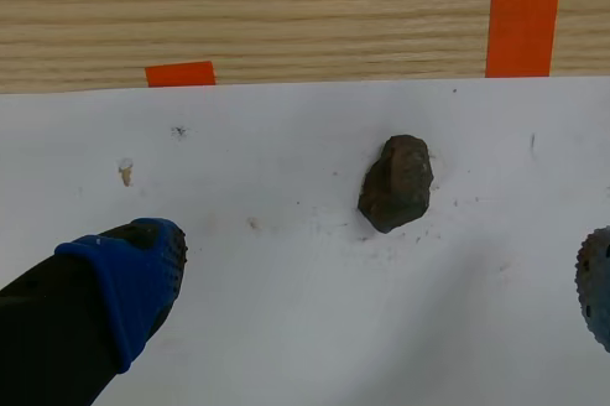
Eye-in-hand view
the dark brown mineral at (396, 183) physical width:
0.8 inches
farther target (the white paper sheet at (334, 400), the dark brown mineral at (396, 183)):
The white paper sheet
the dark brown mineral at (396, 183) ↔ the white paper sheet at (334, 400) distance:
3.6 inches
